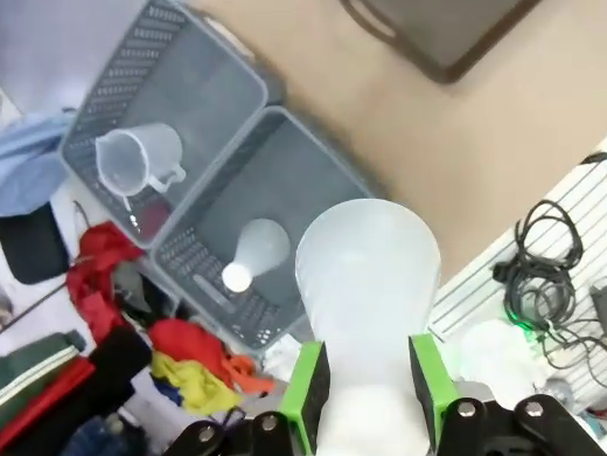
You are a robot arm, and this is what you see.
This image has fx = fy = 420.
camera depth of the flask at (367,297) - 0.168 m
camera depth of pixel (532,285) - 0.733 m
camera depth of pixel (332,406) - 0.126 m
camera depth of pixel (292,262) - 0.687 m
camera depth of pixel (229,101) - 0.621 m
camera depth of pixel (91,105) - 0.568 m
